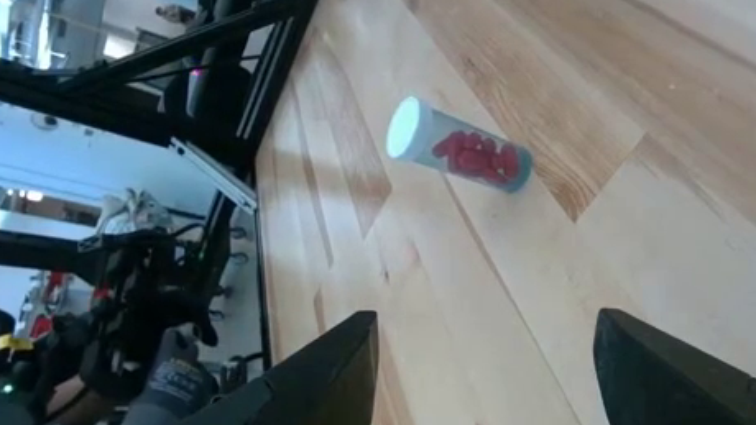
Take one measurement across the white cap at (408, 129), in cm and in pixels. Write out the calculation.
True size ≈ 2.5 cm
Opposite edges: (401, 158), (416, 99)
Size in pixels = sqrt((416 - 401)^2 + (158 - 99)^2) = 61 px
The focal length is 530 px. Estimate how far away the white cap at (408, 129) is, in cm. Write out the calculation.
Distance from the camera = focal length * true size / size in pixels = 530 * 2.5 / 61 = 21.7 cm
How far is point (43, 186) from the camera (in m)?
3.392
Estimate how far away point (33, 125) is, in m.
3.337
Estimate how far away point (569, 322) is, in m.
0.197
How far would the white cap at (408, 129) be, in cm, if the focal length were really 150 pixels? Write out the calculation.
Distance from the camera = focal length * true size / size in pixels = 150 * 2.5 / 61 = 6.1 cm
